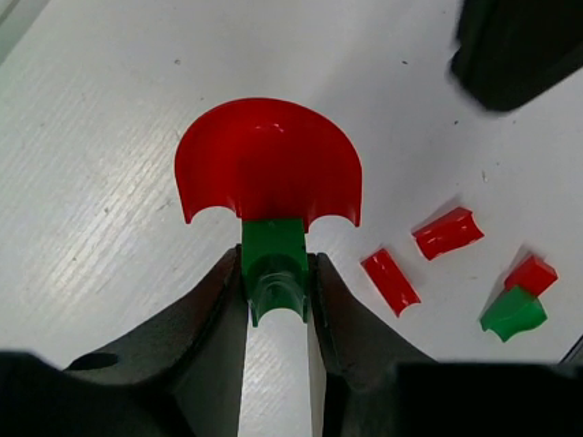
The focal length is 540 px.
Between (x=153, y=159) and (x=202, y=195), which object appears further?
(x=153, y=159)

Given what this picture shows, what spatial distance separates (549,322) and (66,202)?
28.3 centimetres

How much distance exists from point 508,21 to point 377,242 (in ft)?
0.78

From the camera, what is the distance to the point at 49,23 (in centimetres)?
27.3

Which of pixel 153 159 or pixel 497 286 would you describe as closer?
pixel 153 159

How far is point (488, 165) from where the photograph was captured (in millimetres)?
297

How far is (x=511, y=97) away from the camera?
74 millimetres

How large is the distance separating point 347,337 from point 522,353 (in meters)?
0.27

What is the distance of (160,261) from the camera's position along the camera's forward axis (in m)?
0.29

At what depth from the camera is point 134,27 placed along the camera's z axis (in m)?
0.28

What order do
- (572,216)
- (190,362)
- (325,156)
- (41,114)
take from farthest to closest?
(572,216) → (41,114) → (325,156) → (190,362)

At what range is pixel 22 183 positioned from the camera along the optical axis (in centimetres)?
28.4

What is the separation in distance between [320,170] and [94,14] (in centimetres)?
19.7

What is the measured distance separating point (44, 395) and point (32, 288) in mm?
289

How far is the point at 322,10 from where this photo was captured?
0.28 metres

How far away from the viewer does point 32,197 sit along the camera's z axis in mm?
285

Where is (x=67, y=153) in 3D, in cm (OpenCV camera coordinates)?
(-11.9, -3.5, 28.3)

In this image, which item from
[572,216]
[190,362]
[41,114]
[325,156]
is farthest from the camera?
[572,216]

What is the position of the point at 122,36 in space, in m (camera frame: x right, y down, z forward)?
(-0.088, -0.095, 0.276)

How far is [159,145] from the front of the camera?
0.935 feet

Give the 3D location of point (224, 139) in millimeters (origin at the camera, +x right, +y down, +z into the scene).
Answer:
(-17, -20, 135)

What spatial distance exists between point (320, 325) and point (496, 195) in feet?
0.78

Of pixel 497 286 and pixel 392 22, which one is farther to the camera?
pixel 497 286
